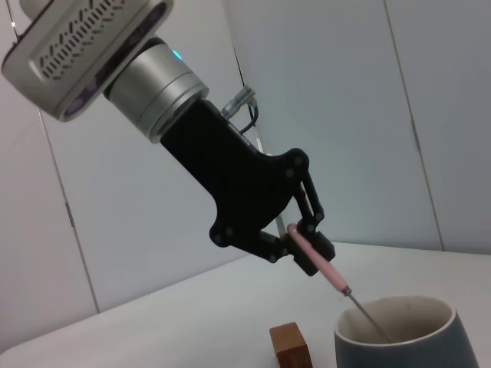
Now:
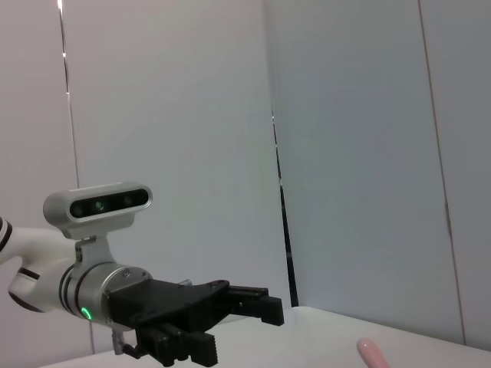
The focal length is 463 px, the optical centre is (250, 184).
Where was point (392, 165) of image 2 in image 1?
[358, 91]
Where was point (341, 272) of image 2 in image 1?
[323, 202]
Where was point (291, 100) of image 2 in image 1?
[252, 39]
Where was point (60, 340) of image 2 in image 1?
[64, 306]
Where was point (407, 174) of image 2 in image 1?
[373, 98]
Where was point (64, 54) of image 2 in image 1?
[12, 25]
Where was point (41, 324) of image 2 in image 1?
[43, 294]
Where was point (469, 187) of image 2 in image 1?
[432, 102]
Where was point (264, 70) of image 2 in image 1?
[221, 12]
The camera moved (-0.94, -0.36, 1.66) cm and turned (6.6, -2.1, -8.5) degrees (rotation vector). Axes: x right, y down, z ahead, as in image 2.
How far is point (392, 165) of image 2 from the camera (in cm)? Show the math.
Match in image 1: (358, 91)
Lens distortion: small
Without the rotation = (358, 91) rotated by (-6.6, 2.1, 8.5) degrees = (383, 163)
Shift in x = 383 - 392 = -9 px, too small to triangulate
Estimated depth: about 77.9 cm
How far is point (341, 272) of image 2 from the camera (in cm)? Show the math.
Match in image 1: (323, 202)
Lens distortion: small
Without the rotation = (323, 202) rotated by (-6.6, 2.1, 8.5) degrees = (334, 268)
Shift in x = 334 - 341 = -7 px, too small to triangulate
Estimated depth: about 91.6 cm
